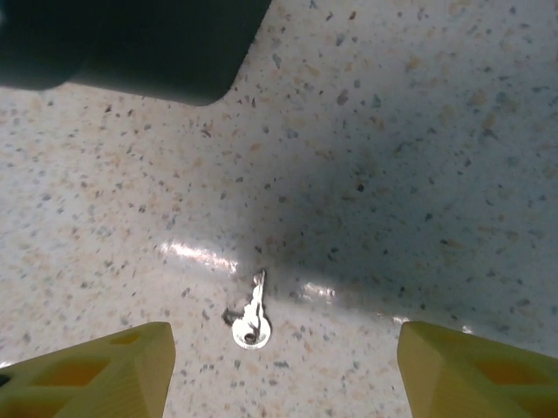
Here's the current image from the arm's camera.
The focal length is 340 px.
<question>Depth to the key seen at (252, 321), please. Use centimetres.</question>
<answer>12.6 cm</answer>
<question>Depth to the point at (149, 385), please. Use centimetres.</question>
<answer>8.0 cm</answer>
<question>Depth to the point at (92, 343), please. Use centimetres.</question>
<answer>7.8 cm</answer>
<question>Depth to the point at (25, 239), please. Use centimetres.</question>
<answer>14.6 cm</answer>
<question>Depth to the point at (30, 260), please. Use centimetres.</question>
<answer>14.8 cm</answer>
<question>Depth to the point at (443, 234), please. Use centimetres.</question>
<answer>10.3 cm</answer>
